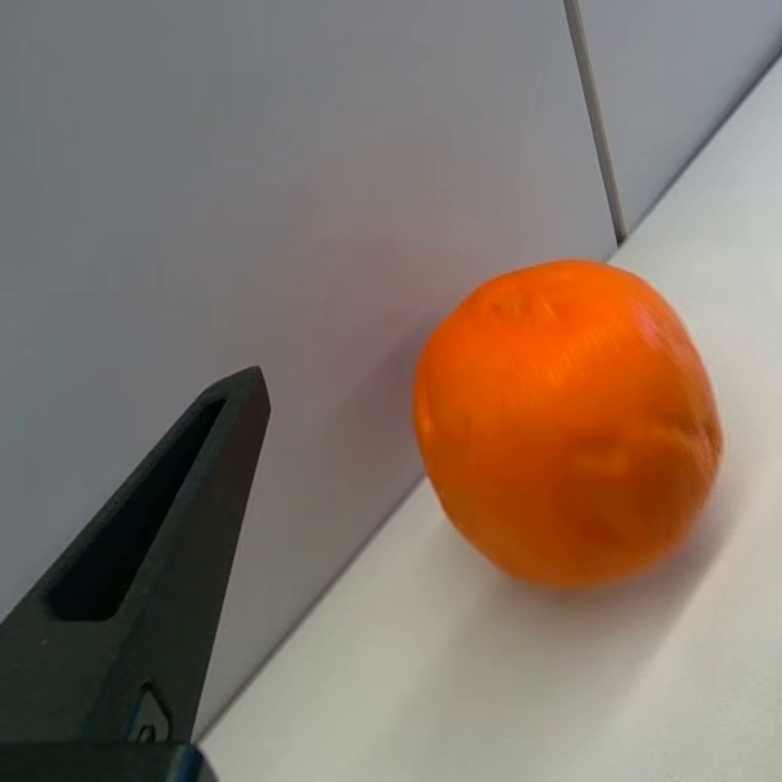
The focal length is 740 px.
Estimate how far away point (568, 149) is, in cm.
24.2
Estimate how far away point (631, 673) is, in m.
0.186
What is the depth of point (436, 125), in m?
0.195
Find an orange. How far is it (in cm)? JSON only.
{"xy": [567, 428], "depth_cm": 15.4}
